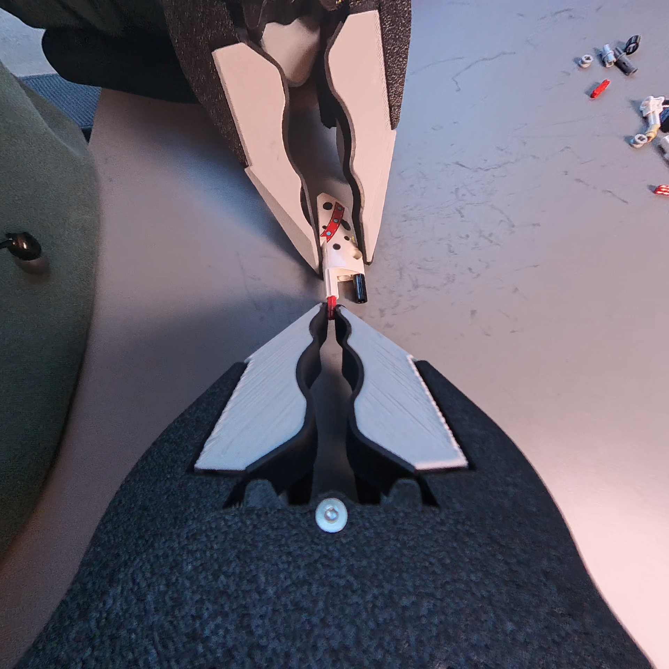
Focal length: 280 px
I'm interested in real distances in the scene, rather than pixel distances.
**What's the as-the-crow-flies distance from point column 362, row 261 to point column 135, row 458?**
Around 16.0 cm, point to point.

**Range to point column 135, row 458?**
Around 14.6 cm.

**Tell me how far into the scene point column 451, row 643 sits, measured from the camera.**
Maybe 3.8 cm.

**closest to cam between point column 362, row 261 and point column 181, row 115?**
Point column 362, row 261 is the nearer one.

**I'd like to know the distance between point column 365, row 188 and point column 451, row 643.**
That's roughly 15.5 cm.

**From the camera's point of view, is point column 259, row 1 or point column 269, row 264 farther away?**
It's point column 269, row 264.

**How far into the scene is point column 365, row 188, counting from the camera?**
14.1 cm from the camera.

